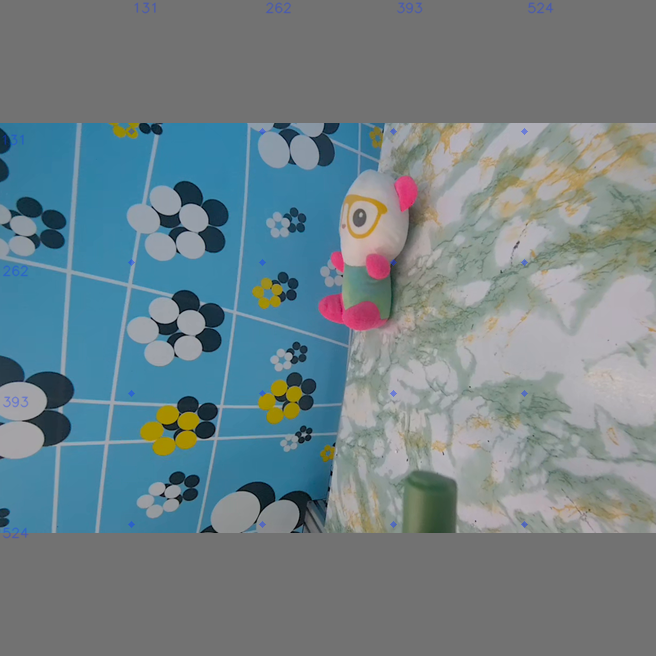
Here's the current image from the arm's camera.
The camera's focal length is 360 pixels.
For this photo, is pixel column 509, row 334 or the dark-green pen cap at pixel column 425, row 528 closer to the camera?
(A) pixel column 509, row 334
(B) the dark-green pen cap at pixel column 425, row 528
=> (B) the dark-green pen cap at pixel column 425, row 528
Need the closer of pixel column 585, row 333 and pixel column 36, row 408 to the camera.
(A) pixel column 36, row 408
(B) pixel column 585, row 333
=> (B) pixel column 585, row 333
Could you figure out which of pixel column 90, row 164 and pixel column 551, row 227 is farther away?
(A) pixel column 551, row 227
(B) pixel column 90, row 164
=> (B) pixel column 90, row 164
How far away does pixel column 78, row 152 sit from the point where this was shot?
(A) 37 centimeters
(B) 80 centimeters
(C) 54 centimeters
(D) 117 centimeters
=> (C) 54 centimeters
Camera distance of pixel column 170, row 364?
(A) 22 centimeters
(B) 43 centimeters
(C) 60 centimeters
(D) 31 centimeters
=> (C) 60 centimeters
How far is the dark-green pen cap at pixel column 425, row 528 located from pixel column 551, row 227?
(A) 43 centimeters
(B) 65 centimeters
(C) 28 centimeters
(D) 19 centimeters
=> (C) 28 centimeters
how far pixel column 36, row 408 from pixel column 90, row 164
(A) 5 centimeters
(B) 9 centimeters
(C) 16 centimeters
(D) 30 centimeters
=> (D) 30 centimeters
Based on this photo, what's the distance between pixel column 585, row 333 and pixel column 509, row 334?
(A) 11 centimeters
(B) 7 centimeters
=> (B) 7 centimeters
